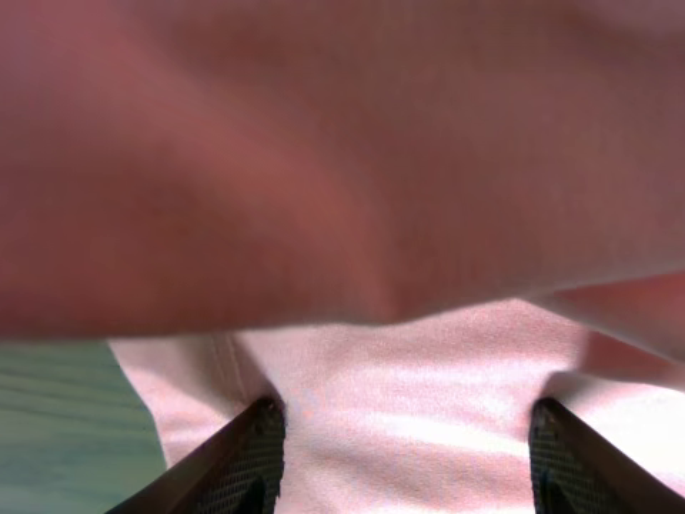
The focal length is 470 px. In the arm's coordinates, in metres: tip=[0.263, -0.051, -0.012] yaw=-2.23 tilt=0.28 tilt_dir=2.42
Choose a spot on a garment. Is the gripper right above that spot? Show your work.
Garment: pixel (411, 394)
Where the gripper would land: (394, 410)
Gap right in the image ≈ 0.004 m
Gap up in the image ≈ 0.004 m
Image right, in the arm's axes = (cos(yaw), sin(yaw)) = (cos(-2.23), sin(-2.23)) = (-0.612, -0.790)
Image up, in the arm's axes = (-sin(yaw), cos(yaw)) = (0.790, -0.612)
Move = gap right · image right + gap up · image up = 0.004 · (-0.612, -0.790) + 0.004 · (0.790, -0.612) = (0.001, -0.006) m
New position = tip + move = (0.263, -0.051) + (0.001, -0.006) = (0.264, -0.057) m
Distance to move = √(0.001² + (-0.006)²) = 0.006 m
Lined up (within 0.02 m)? 0.006 < 0.02, so yes
